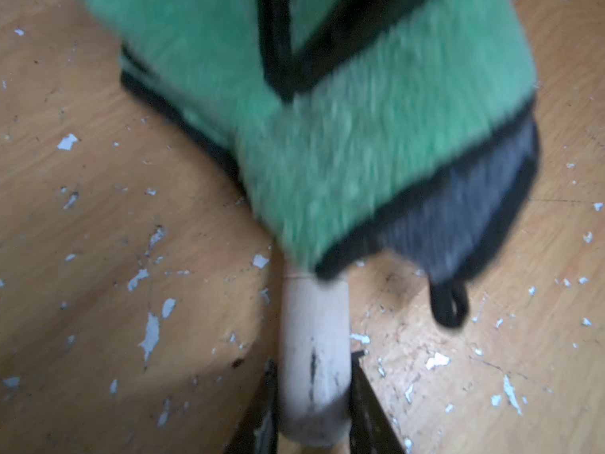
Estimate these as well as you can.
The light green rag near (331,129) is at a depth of 6.8 centimetres.
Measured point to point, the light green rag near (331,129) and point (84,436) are 12.0 centimetres apart.
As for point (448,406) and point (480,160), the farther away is point (448,406).
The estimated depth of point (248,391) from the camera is 9.7 centimetres.
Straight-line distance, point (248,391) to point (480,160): 9.9 centimetres.
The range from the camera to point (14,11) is 12.4 centimetres.
